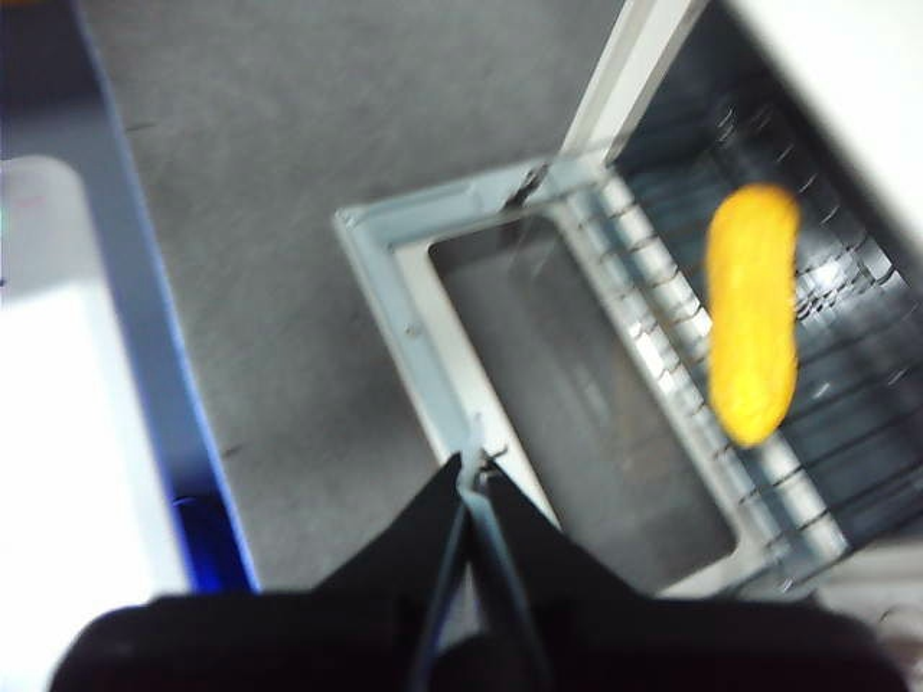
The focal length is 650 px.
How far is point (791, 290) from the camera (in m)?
0.308
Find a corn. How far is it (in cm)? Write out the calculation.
Pixel: (753, 310)
Edges: (748, 447), (753, 185)
Apparent size = √((753 - 748)² + (447 - 185)²) = 262 px
Real size ≈ 13.1 cm
Depth = focal length · real size / apparent size = 650 · 13.1 / 262 = 32.5 cm
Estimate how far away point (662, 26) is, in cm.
30.9
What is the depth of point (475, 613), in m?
0.116
